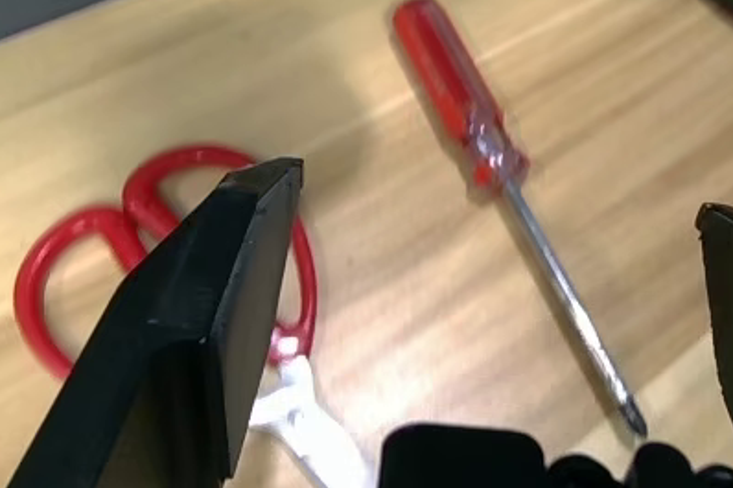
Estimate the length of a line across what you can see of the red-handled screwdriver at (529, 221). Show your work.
True span ≈ 18.3 cm
Opposite edges: (405, 1), (647, 429)
Span in the image = √((647 − 405)² + (429 − 1)²) = 492 px
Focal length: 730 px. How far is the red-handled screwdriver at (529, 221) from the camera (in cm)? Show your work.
Distance = focal length × true span ÷ span in the image = 730 × 18.3 ÷ 492 = 27.2 cm
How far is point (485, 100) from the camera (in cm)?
27.5
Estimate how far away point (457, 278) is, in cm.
24.9
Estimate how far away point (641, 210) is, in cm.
26.6
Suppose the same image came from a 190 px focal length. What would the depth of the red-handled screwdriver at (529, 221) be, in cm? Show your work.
Distance = focal length × true span ÷ span in the image = 190 × 18.3 ÷ 492 = 7.1 cm
